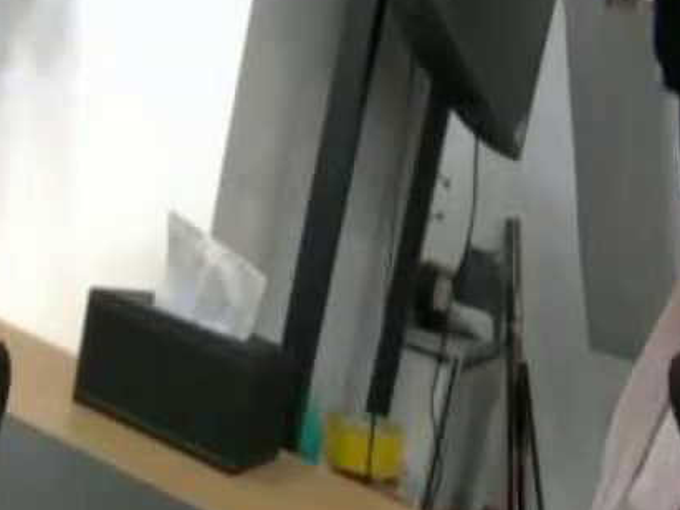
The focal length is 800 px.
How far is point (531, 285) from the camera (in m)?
2.97
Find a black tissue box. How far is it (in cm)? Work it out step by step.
Location: (205, 391)
Opposite edges: (81, 340), (289, 422)
Apparent size = sqrt((289 - 81)^2 + (422 - 340)^2) = 224 px
Physical size ≈ 23.5 cm
Distance = focal length * physical size / apparent size = 800 * 23.5 / 224 = 83.9 cm
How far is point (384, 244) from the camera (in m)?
1.55
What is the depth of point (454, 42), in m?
1.07
